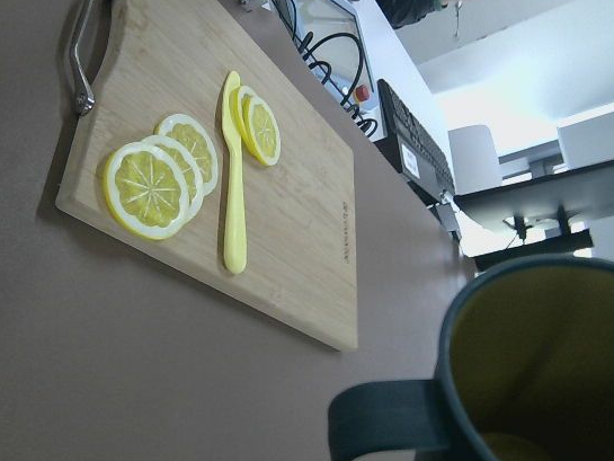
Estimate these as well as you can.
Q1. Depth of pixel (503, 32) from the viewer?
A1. about 2.12 m

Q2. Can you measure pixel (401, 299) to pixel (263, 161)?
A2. about 0.34 m

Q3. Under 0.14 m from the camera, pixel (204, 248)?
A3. no

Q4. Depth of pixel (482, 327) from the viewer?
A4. about 0.16 m

